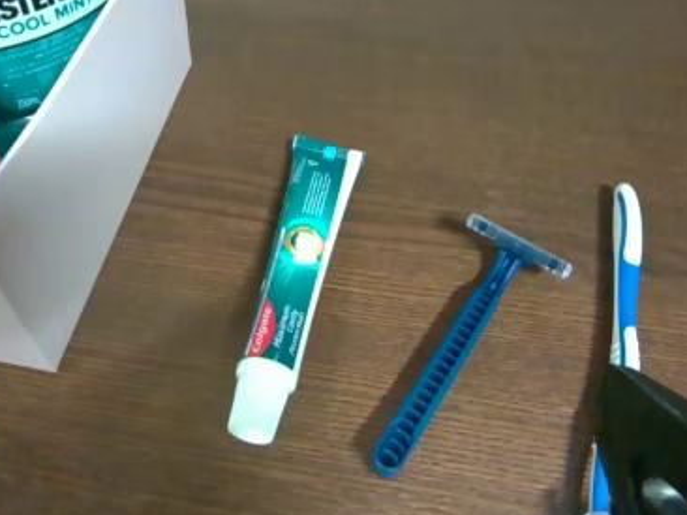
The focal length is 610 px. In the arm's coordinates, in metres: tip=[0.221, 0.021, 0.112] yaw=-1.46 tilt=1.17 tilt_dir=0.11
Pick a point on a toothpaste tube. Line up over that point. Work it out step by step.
Toothpaste tube: pixel (325, 166)
Where the gripper would land: below the picture
Gap right in the picture ≈ 0.025 m
Gap up in the picture ≈ 0.158 m
Picture right, in the arm's axes = (cos(yaw), sin(yaw)) = (cos(-1.46), sin(-1.46)) = (0.111, -0.994)
Picture up, in the arm's axes = (-sin(yaw), cos(yaw)) = (0.994, 0.111)
Move = gap right · picture right + gap up · picture up = 0.025 · (0.111, -0.994) + 0.158 · (0.994, 0.111) = (0.160, -0.007) m
New position = tip + move = (0.221, 0.021) + (0.160, -0.007) = (0.381, 0.014) m
Distance to move = √(0.160² + (-0.007)²) = 0.160 m
Already lined up (within 0.02 m)? 0.160 ≥ 0.02, so no
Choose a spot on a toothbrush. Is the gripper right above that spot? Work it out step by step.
Toothbrush: pixel (625, 211)
Where the gripper would land: below the picture
Gap right in the picture ≈ 0.157 m
Gap up in the picture ≈ 0.133 m
Picture right, in the arm's axes = (cos(yaw), sin(yaw)) = (cos(-1.46), sin(-1.46)) = (0.111, -0.994)
Picture up, in the arm's axes = (-sin(yaw), cos(yaw)) = (0.994, 0.111)
Move = gap right · picture right + gap up · picture up = 0.157 · (0.111, -0.994) + 0.133 · (0.994, 0.111) = (0.150, -0.141) m
New position = tip + move = (0.221, 0.021) + (0.150, -0.141) = (0.371, -0.120) m
Distance to move = √(0.150² + (-0.141)²) = 0.206 m
Lined up (within 0.02 m)? 0.206 ≥ 0.02, so no
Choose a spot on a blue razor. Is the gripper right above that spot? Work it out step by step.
Blue razor: pixel (522, 252)
Where the gripper would land: below the picture
Gap right in the picture ≈ 0.105 m
Gap up in the picture ≈ 0.111 m
Picture right, in the arm's axes = (cos(yaw), sin(yaw)) = (cos(-1.46), sin(-1.46)) = (0.111, -0.994)
Picture up, in the arm's axes = (-sin(yaw), cos(yaw)) = (0.994, 0.111)
Move = gap right · picture right + gap up · picture up = 0.105 · (0.111, -0.994) + 0.111 · (0.994, 0.111) = (0.122, -0.092) m
New position = tip + move = (0.221, 0.021) + (0.122, -0.092) = (0.343, -0.071) m
Distance to move = √(0.122² + (-0.092)²) = 0.153 m
Lined up (within 0.02 m)? 0.153 ≥ 0.02, so no
